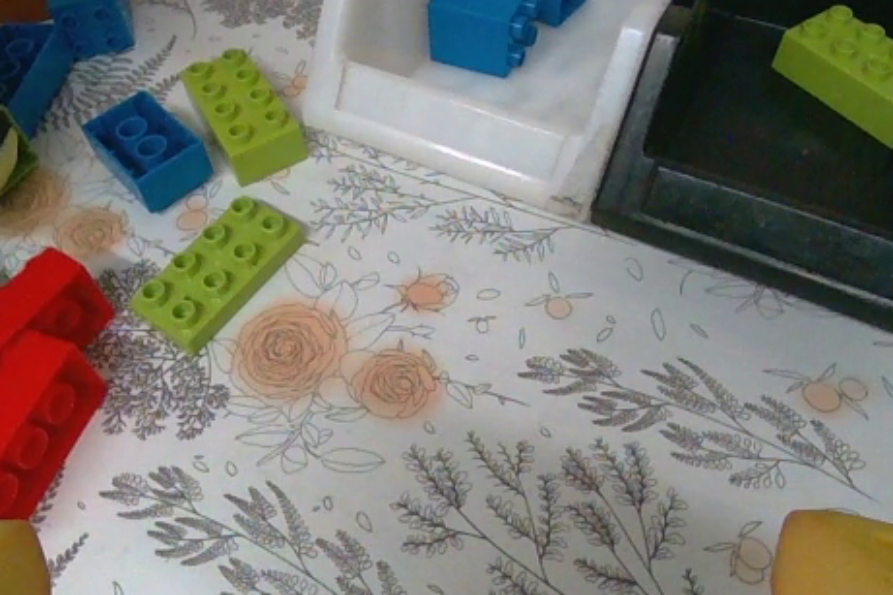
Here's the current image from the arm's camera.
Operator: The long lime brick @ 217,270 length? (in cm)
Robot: about 6.3cm
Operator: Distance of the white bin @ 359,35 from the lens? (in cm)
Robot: about 29.8cm
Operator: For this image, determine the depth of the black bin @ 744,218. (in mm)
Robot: about 242mm
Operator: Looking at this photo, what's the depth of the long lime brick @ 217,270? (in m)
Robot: about 0.277m
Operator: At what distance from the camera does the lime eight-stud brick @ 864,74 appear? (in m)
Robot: about 0.302m
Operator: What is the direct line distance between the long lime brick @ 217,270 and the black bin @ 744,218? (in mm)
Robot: about 182mm
